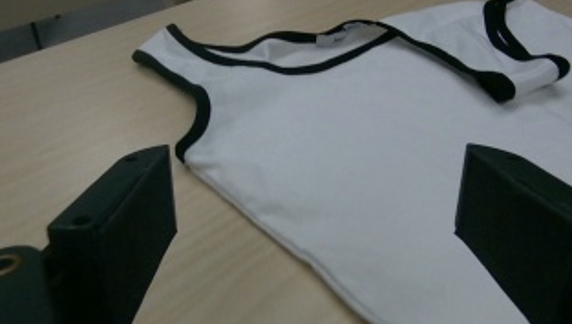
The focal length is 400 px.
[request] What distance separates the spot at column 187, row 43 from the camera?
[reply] Depth: 0.348 meters.
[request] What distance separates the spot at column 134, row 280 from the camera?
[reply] Depth: 0.078 meters.
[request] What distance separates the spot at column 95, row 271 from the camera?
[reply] Depth: 0.067 meters.
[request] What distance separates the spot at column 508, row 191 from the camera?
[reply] Depth: 0.080 meters.
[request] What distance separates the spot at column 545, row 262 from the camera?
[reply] Depth: 0.072 meters.
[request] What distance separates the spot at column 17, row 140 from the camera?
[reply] Depth: 0.277 meters.
